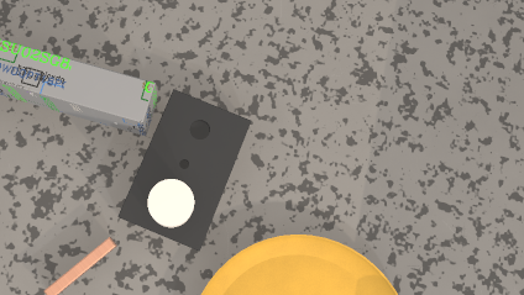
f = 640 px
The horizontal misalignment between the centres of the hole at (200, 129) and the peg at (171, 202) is 5 cm.
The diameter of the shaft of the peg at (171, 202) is 3 cm.
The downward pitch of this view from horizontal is 78°.
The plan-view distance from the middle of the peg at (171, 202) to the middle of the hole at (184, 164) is 3 cm.
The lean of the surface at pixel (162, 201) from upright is 90°.
